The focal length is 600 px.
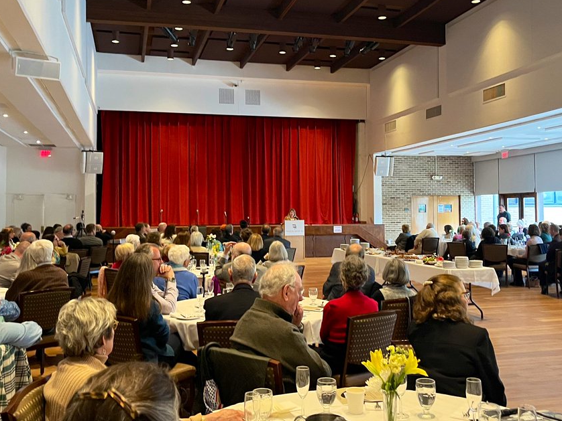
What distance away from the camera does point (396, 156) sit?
19.6m

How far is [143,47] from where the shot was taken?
1480 cm

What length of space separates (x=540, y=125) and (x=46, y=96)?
9.41 m

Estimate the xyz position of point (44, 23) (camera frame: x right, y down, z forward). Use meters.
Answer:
(-2.44, -1.94, 6.20)

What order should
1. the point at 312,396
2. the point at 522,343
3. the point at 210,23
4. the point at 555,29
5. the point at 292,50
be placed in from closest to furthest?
the point at 312,396 → the point at 522,343 → the point at 555,29 → the point at 210,23 → the point at 292,50

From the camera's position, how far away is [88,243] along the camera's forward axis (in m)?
11.9

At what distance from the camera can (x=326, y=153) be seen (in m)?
18.9

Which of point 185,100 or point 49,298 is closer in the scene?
point 49,298

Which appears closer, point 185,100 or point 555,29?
point 555,29

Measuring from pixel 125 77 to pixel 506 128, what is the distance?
10.2 meters

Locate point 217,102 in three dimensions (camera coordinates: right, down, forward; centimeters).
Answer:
(-184, -314, 1743)

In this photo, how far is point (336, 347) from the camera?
4324 millimetres

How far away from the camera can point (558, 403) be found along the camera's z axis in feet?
16.3

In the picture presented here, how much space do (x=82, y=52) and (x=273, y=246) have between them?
631 centimetres

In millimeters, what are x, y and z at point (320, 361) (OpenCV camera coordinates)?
(194, 734, 2954)

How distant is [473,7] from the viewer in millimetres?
12023

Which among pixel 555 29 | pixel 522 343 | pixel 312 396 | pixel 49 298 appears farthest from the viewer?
pixel 555 29

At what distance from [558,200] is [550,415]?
16951 mm

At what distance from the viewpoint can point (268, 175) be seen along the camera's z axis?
61.3ft

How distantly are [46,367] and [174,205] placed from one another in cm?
1207

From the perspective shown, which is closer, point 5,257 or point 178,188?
point 5,257

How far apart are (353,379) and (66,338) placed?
2421mm

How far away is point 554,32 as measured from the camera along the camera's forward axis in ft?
32.0
